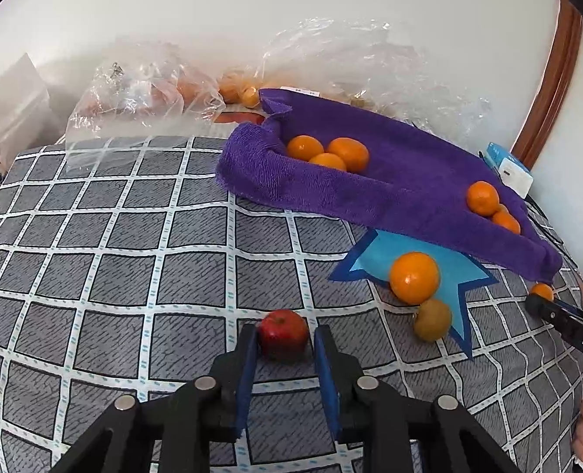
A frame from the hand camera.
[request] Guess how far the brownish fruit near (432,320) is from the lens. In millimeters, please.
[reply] I'd say 129 millimeters.
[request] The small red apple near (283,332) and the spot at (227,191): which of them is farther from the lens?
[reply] The spot at (227,191) is further.
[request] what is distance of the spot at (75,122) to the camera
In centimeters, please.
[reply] 19.1 centimeters or so.
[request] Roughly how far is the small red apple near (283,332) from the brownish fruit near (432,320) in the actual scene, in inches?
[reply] They're about 3.4 inches apart.
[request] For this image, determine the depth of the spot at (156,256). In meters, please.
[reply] I'd estimate 0.141 meters.
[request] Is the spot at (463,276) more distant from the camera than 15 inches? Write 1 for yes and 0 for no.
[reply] 0
